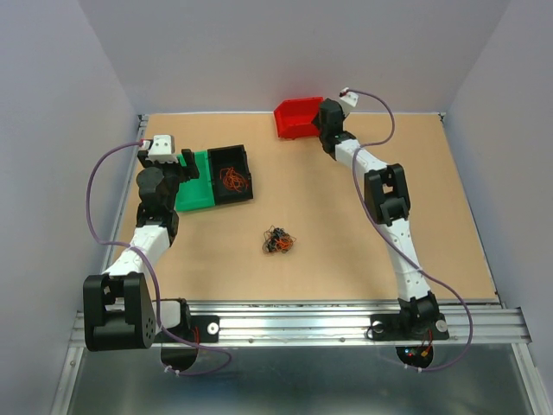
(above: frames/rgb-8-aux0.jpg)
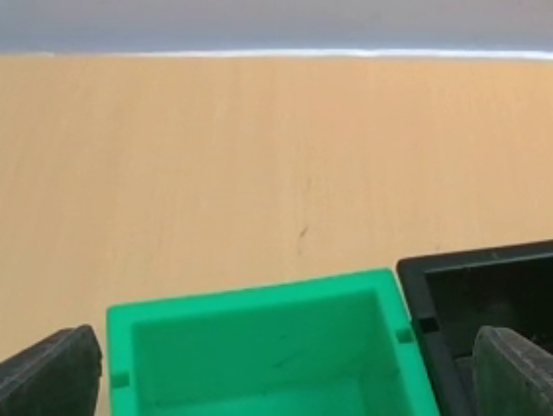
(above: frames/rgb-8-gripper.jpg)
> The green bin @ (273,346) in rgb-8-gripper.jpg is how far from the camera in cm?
33.3 cm
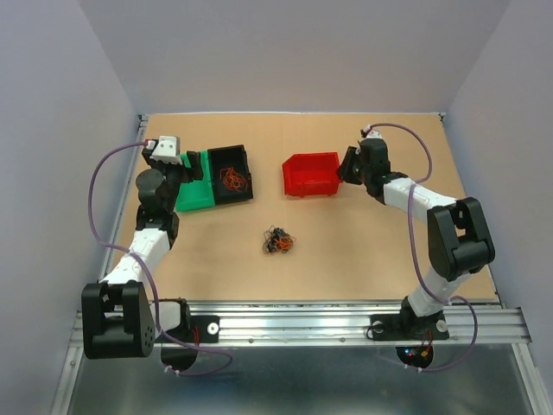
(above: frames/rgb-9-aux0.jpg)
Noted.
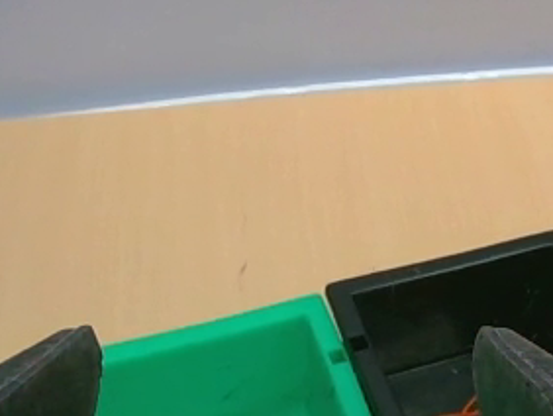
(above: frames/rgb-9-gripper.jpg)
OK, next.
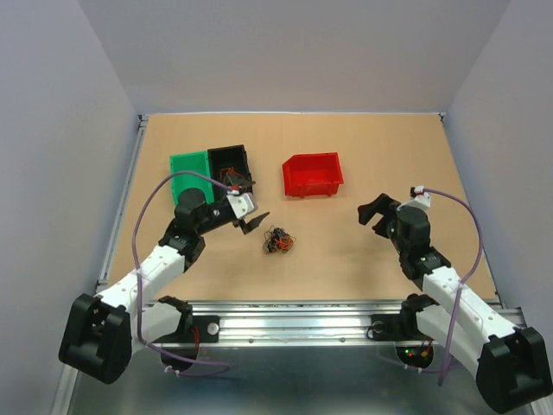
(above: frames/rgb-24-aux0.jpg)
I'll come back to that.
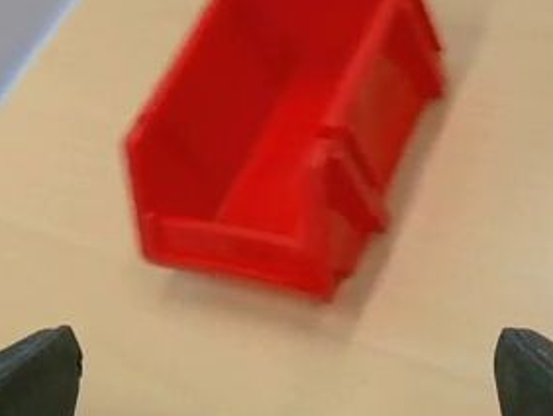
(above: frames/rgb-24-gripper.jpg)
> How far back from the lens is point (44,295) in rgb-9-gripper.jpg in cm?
44.7 cm
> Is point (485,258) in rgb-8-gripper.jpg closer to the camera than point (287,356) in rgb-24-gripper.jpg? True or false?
True
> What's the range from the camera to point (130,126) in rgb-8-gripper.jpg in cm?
49.7 cm
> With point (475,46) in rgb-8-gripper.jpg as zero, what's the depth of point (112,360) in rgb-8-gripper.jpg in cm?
-24.1 cm
